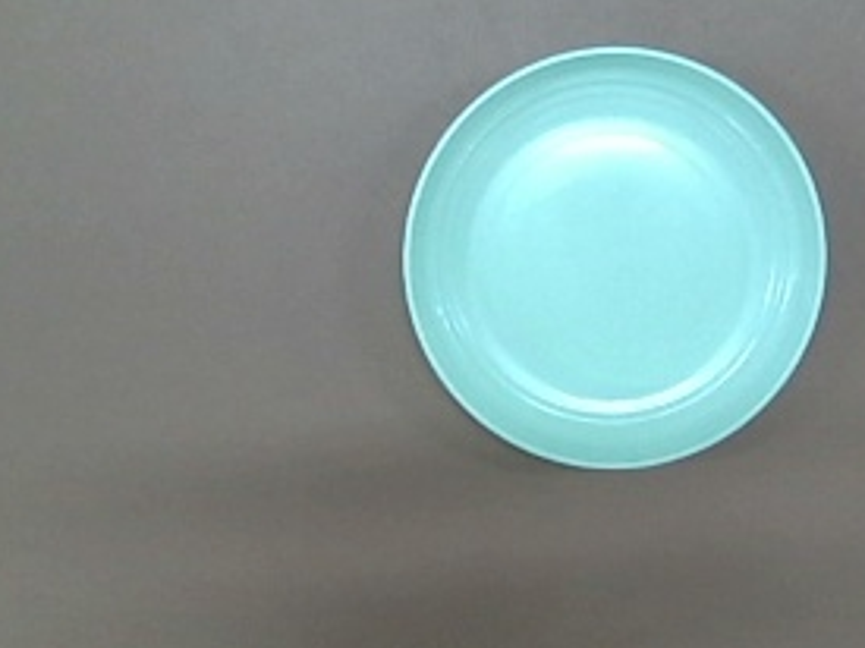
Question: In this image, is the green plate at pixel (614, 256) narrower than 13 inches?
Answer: Yes

